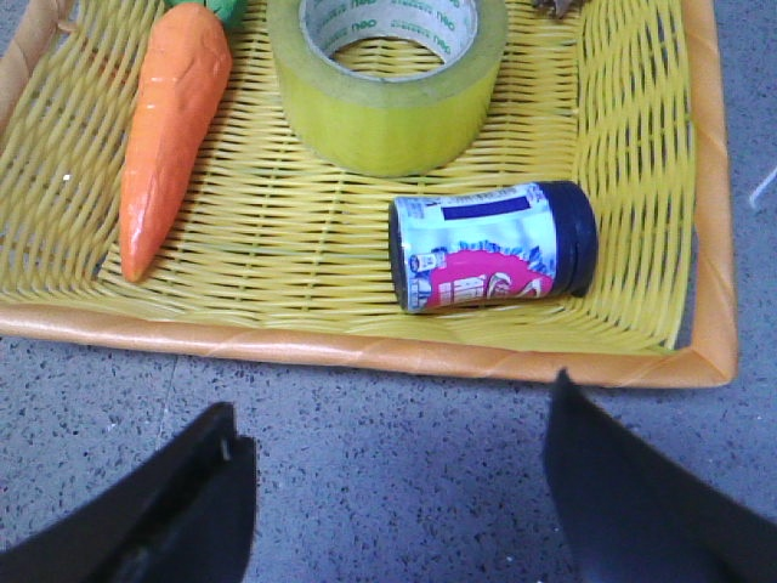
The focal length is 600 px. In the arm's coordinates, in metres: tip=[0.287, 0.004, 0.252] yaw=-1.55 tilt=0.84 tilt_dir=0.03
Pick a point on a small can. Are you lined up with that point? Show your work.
Small can: pixel (492, 247)
Where the gripper would land if lowered vertically: (405, 518)
Offset right in the image: about 0.036 m
Offset up in the image: about 0.090 m
Image right, in the arm's axes = (cos(yaw), sin(yaw)) = (cos(-1.55), sin(-1.55)) = (0.021, -1.000)
Image up, in the arm's axes = (-sin(yaw), cos(yaw)) = (1.000, 0.021)
Move = offset right * image right + offset up * image up = 0.036 * (0.021, -1.000) + 0.090 * (1.000, 0.021) = (0.091, -0.034) m
Target = tip + move = (0.287, 0.004) + (0.091, -0.034) = (0.378, -0.030) m
Length of the move = sqrt(0.091^2 + (-0.034)^2) = 0.097 m
Lined up (within 0.02 m)? 0.097 >= 0.02, so no
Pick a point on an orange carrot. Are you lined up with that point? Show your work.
Orange carrot: pixel (171, 128)
Where the gripper would land if lowered vertically: (405, 518)
Offset right in the image: about -0.102 m
Offset up in the image: about 0.165 m
Image right, in the arm's axes = (cos(yaw), sin(yaw)) = (cos(-1.55), sin(-1.55)) = (0.021, -1.000)
Image up, in the arm's axes = (-sin(yaw), cos(yaw)) = (1.000, 0.021)
Move = offset right * image right + offset up * image up = -0.102 * (0.021, -1.000) + 0.165 * (1.000, 0.021) = (0.163, 0.105) m
Target = tip + move = (0.287, 0.004) + (0.163, 0.105) = (0.450, 0.109) m
Length of the move = sqrt(0.163^2 + 0.105^2) = 0.194 m
Lined up (within 0.02 m)? 0.194 >= 0.02, so no
